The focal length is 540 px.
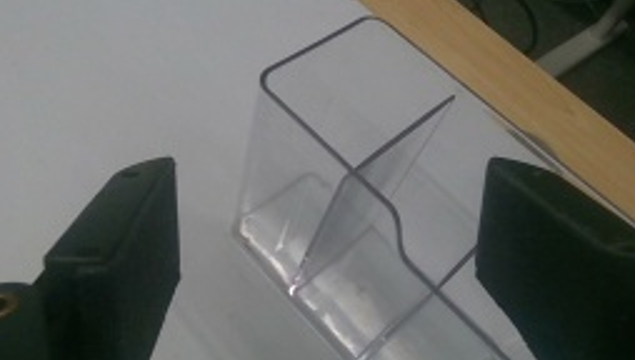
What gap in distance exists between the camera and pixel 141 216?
7.5 centimetres

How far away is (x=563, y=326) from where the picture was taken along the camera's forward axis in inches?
3.44

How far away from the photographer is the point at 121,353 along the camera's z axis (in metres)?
0.07

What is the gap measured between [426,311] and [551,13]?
1.73 m

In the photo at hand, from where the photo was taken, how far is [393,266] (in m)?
0.17

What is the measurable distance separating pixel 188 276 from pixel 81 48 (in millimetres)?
149

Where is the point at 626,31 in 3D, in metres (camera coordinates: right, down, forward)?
(0.903, -0.439, 1.658)

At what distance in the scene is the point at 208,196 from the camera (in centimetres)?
26.1

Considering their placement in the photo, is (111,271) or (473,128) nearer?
(111,271)

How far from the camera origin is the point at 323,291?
0.23m

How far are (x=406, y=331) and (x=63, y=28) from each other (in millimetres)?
246

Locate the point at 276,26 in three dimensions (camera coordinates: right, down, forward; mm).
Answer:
(-26, -97, 338)

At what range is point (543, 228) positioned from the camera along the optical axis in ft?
0.30

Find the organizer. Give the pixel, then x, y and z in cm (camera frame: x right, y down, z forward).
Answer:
(366,236), at (1.5, 1.8, 17.7)

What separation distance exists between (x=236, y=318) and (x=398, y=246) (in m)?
0.10

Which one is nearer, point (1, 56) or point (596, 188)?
point (1, 56)

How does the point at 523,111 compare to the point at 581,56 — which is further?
the point at 581,56

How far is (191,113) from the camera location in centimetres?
28.6
